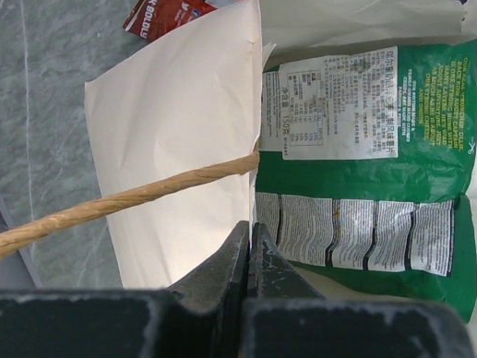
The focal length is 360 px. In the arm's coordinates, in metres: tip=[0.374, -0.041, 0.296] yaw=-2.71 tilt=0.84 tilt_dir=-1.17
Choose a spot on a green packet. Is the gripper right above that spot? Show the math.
Green packet: at (368, 139)
Going straight down, the gripper lands at: (267, 202)
Offset right in the image ≈ 0.073 m
Offset up in the image ≈ 0.048 m
Image right, in the arm's axes = (cos(yaw), sin(yaw)) = (cos(-2.71), sin(-2.71)) = (-0.908, -0.418)
Image up, in the arm's axes = (-sin(yaw), cos(yaw)) = (0.418, -0.908)
Move = offset right × image right + offset up × image up = 0.073 × (-0.908, -0.418) + 0.048 × (0.418, -0.908) = (-0.046, -0.074) m
Goal = tip + move = (0.374, -0.041) + (-0.046, -0.074) = (0.328, -0.115) m
Length of the move = √((-0.046)² + (-0.074)²) = 0.087 m
Lined up (within 0.02 m)? 0.087 ≥ 0.02, so no
